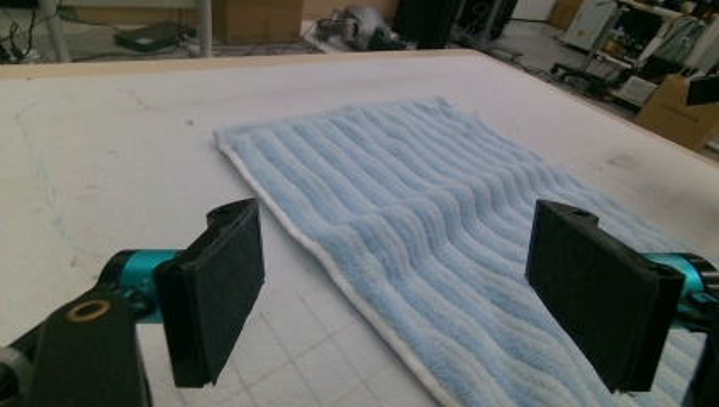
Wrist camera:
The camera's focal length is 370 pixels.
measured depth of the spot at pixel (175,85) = 31.2 centimetres
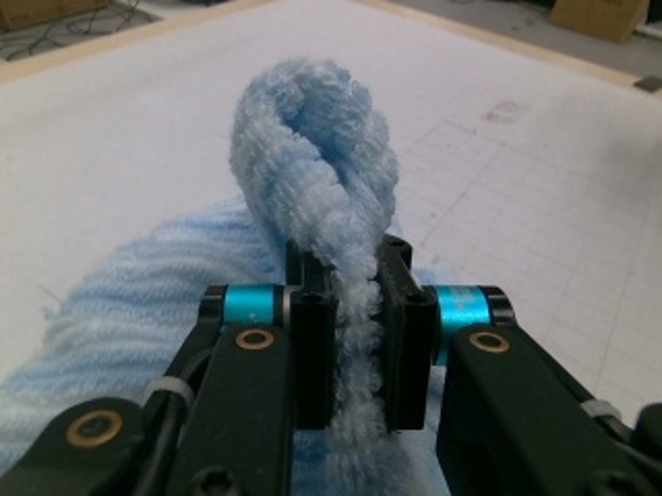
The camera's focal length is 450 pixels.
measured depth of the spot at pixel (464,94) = 38.7 centimetres
